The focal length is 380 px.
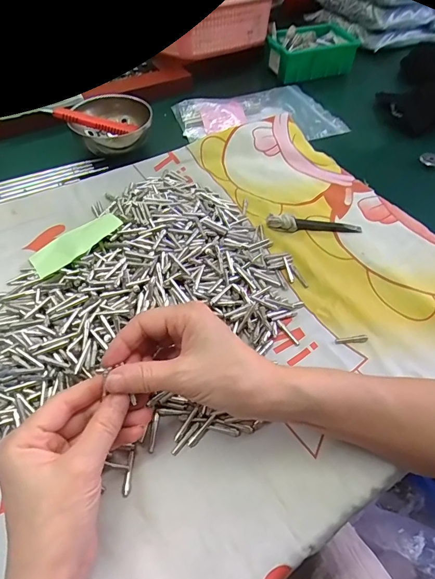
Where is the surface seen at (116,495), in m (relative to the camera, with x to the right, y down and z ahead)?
(-0.071, 0.145, 0.266)

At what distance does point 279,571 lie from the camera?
0.794 ft

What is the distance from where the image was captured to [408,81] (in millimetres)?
666

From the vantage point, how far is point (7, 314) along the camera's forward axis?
0.354m

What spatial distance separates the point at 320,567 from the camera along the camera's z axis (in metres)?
0.448

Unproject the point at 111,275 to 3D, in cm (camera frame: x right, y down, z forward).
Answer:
(-9.7, -1.3, 34.7)

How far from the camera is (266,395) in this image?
0.231 meters

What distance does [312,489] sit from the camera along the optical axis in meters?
0.268

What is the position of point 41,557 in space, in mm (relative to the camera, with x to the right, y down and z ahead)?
(-87, 134, 188)

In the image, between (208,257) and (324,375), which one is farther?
(208,257)

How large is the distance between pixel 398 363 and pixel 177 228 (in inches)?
9.71

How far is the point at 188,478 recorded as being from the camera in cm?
27.1

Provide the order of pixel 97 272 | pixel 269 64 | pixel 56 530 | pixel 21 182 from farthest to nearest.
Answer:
pixel 269 64
pixel 21 182
pixel 97 272
pixel 56 530

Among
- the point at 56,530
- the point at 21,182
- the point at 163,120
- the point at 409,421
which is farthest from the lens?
the point at 163,120

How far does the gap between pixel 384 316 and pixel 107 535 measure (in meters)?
0.290

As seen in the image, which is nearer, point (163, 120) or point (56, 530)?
point (56, 530)

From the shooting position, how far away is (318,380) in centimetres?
24.3

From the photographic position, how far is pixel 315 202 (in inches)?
17.94

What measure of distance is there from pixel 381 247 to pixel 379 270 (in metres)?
0.038

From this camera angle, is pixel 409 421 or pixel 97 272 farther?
pixel 97 272

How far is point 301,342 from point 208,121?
0.374 meters

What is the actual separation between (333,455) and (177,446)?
0.117 metres

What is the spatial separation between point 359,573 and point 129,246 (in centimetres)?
45.0
